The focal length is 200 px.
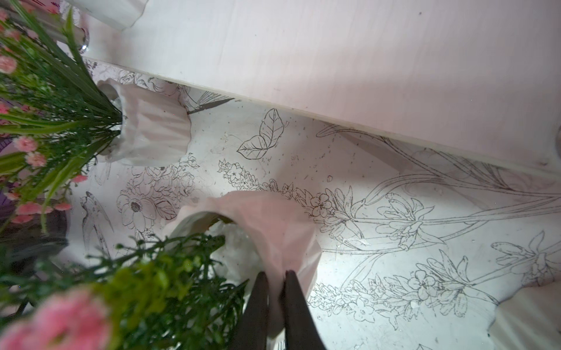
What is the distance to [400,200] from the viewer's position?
0.172 metres

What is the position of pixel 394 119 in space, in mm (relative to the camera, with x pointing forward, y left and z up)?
(118, -72, 29)

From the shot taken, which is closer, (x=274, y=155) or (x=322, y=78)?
(x=322, y=78)

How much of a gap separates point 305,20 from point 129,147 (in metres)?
0.205

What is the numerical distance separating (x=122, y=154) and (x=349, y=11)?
24.1 centimetres

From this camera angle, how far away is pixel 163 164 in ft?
0.880

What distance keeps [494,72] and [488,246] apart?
121 millimetres

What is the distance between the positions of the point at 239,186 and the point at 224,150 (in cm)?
4.8

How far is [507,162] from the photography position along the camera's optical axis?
101mm

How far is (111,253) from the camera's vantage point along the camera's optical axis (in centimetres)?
34.5

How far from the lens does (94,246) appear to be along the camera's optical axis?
14.47 inches

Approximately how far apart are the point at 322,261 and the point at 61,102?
0.272 m

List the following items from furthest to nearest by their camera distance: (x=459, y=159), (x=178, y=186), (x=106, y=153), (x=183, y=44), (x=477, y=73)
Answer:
(x=178, y=186), (x=106, y=153), (x=183, y=44), (x=459, y=159), (x=477, y=73)

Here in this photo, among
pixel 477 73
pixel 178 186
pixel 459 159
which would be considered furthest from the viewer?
pixel 178 186

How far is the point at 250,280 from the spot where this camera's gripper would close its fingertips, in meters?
0.019

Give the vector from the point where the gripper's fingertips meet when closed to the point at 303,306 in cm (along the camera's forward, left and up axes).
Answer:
(-2.3, -1.0, 0.5)

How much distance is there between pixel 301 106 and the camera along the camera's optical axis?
0.462ft

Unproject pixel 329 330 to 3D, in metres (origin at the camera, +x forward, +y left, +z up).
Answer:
(0.195, -0.054, -0.147)

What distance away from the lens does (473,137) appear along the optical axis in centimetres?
10.4

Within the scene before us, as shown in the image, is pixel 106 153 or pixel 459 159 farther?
pixel 106 153

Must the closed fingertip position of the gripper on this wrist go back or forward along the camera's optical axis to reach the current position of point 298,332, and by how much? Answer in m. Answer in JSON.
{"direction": "back", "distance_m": 0.033}

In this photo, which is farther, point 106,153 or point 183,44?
point 106,153

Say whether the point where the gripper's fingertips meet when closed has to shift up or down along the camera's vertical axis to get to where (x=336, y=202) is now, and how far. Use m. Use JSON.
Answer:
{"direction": "up", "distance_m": 0.022}

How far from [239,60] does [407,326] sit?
9.99 inches

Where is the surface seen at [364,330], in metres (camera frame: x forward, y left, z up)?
(0.182, -0.083, -0.137)

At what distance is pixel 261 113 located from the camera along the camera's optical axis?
0.746 feet

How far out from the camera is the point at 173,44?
193 mm
